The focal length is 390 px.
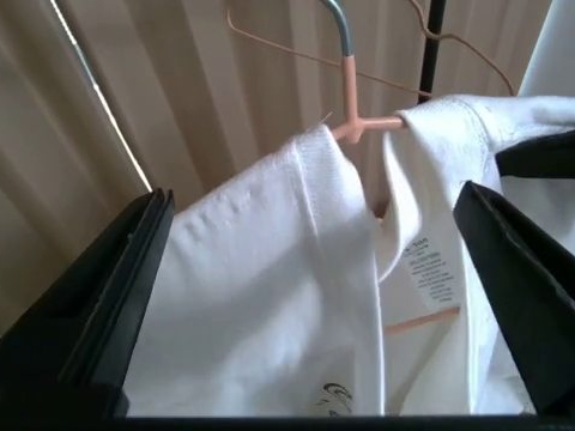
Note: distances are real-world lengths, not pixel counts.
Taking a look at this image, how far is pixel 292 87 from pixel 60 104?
1.565ft

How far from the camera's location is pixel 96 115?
735 millimetres

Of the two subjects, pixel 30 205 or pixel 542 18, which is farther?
pixel 542 18

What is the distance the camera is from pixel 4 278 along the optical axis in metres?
0.817

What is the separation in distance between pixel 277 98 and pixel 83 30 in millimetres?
409

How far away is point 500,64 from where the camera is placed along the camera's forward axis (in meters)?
1.134

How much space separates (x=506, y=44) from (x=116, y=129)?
41.63 inches

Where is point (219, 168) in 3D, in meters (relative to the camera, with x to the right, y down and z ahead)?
(-0.165, -0.116, 0.944)

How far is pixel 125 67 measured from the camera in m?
0.709

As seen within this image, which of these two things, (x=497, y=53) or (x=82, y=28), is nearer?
(x=82, y=28)

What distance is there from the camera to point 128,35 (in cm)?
67.7

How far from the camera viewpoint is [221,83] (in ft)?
2.665

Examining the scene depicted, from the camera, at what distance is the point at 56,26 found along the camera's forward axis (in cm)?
61.4

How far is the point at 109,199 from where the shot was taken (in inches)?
33.76

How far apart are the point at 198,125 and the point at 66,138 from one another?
25.9 centimetres

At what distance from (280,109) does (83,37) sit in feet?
1.402

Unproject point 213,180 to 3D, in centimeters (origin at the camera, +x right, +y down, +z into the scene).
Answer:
(-18.2, -8.8, 95.6)

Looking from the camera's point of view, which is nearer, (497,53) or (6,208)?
(6,208)

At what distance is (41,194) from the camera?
754 millimetres

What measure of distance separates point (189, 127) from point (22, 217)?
382 millimetres

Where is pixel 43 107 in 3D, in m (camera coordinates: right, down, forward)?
(-0.435, -0.194, 0.684)
